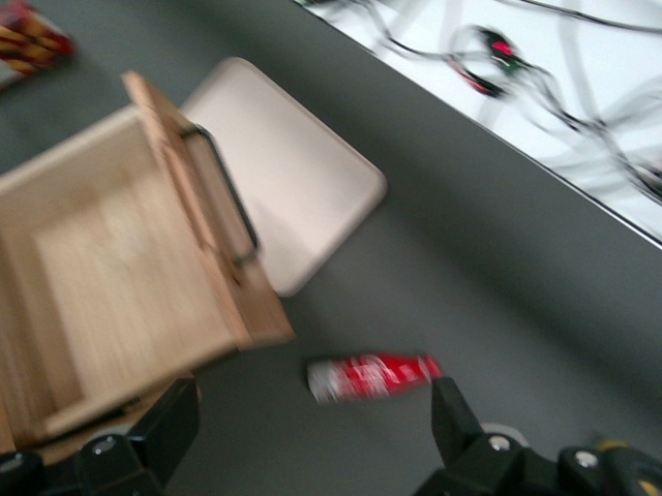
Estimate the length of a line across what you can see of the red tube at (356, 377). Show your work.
Physical size ≈ 20.3 cm
Opposite edges: (307, 382), (440, 369)
Size in pixels = √((440 - 307)² + (382 - 369)²) = 134 px
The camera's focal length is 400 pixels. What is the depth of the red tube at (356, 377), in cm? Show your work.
Distance = focal length × physical size / size in pixels = 400 × 20.3 / 134 = 60.6 cm
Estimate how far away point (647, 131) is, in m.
0.61
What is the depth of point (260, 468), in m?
0.64
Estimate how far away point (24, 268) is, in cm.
44.4
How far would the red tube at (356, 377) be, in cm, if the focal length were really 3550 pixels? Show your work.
Distance = focal length × physical size / size in pixels = 3550 × 20.3 / 134 = 537.8 cm
